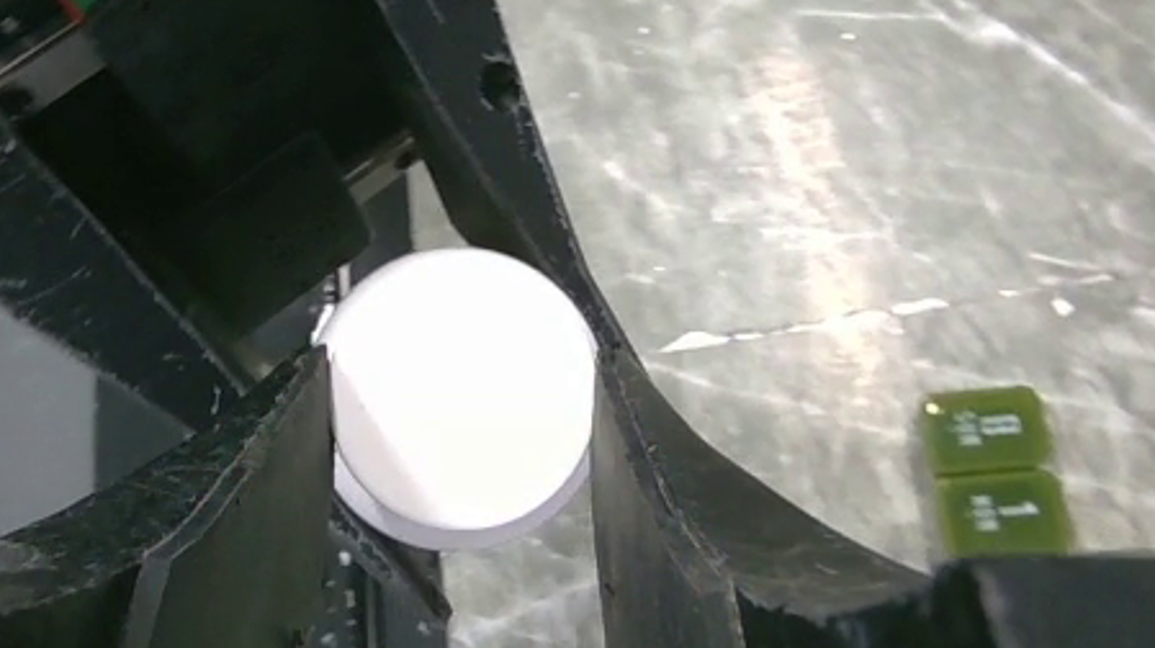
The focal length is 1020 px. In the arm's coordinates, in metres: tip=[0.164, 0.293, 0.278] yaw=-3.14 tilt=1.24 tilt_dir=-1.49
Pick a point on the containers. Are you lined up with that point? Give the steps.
Containers: pixel (994, 474)
Spot straight below the gripper: (464, 369)
Offset right in the picture ≈ 0.121 m
Offset up in the picture ≈ 0.013 m (measured in the arm's xy plane; from this camera angle, the point appears below the landing spot)
Picture right, in the arm's axes = (cos(yaw), sin(yaw)) = (cos(-3.14), sin(-3.14)) = (-1.000, -0.002)
Picture up, in the arm's axes = (-sin(yaw), cos(yaw)) = (0.002, -1.000)
Move = offset right × picture right + offset up × picture up = 0.121 × (-1.000, -0.002) + 0.013 × (0.002, -1.000) = (-0.121, -0.013) m
Target = tip + move = (0.164, 0.293) + (-0.121, -0.013) = (0.043, 0.280) m
Length of the move = √((-0.121)² + (-0.013)²) = 0.122 m
Lined up (within 0.02 m)? 0.122 ≥ 0.02, so no
